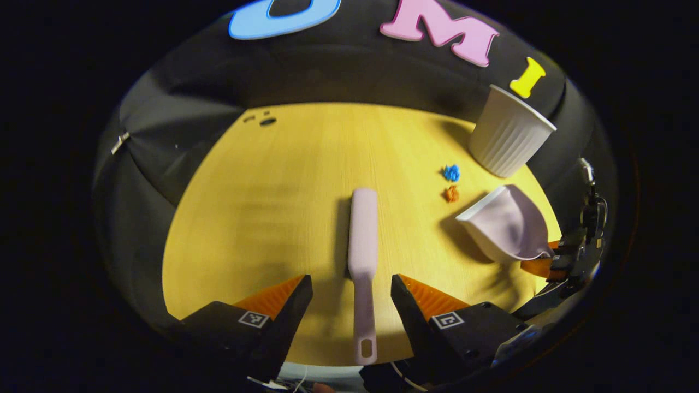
line length the spot at 425,173 to the yellow table at 262,207: 30.1 centimetres
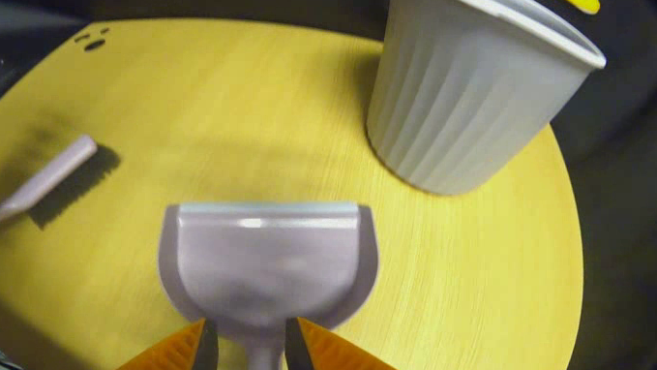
line length the broom at 33,190 to the white ribbed garbage bin at 467,77: 42.1 centimetres
